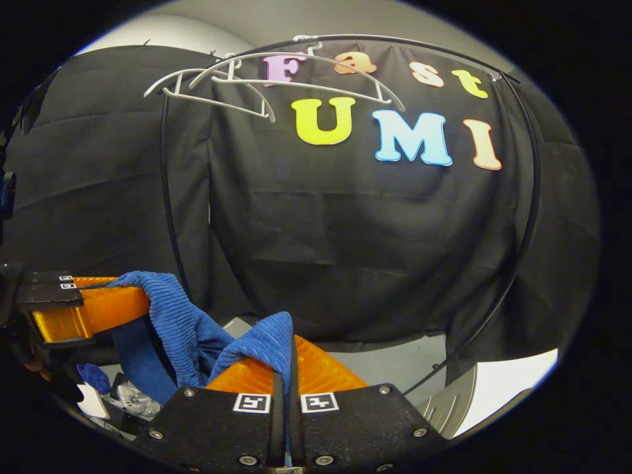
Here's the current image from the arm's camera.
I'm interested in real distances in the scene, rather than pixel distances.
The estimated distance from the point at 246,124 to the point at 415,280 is 1190 millimetres.
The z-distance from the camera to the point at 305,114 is 849 millimetres.
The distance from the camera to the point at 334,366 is 99 millimetres.
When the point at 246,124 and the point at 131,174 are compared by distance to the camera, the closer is the point at 131,174.
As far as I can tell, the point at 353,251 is 882 millimetres from the camera.
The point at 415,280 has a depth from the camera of 876 millimetres.
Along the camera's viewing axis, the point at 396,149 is 800 millimetres out.
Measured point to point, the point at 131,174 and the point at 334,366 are 972 millimetres apart.
